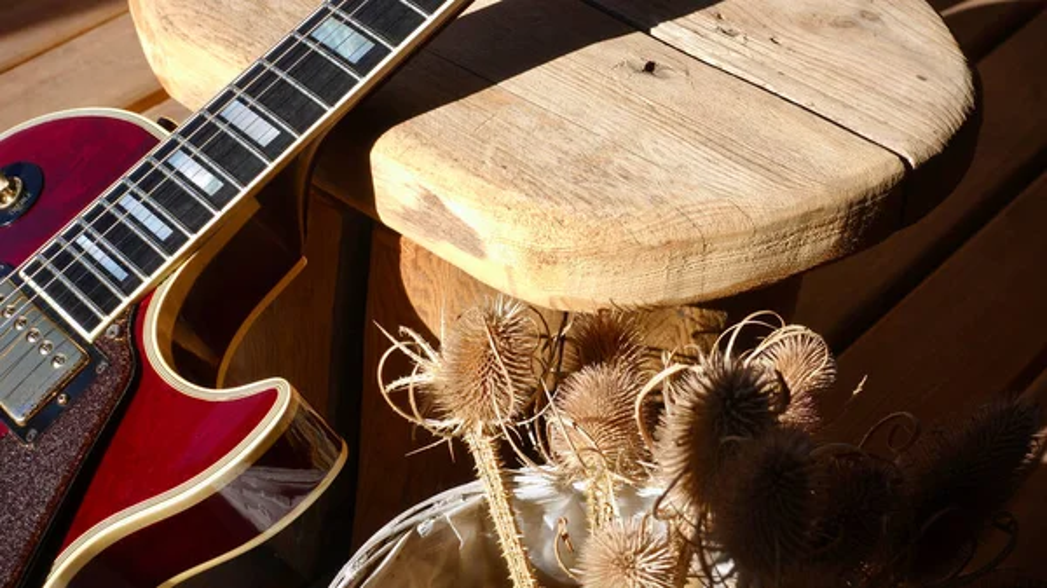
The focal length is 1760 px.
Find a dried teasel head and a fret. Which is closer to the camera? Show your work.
Dried teasel head: at (711, 424), depth ≈ 82.4 cm
Fret: at (222, 150), depth ≈ 110.3 cm
Compare the depths: 82.4 < 110.3
Answer: dried teasel head
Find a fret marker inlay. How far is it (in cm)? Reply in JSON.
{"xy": [342, 41], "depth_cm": 111.5}
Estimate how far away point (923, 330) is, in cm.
154.6
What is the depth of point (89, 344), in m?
1.09
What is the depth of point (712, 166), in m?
1.06
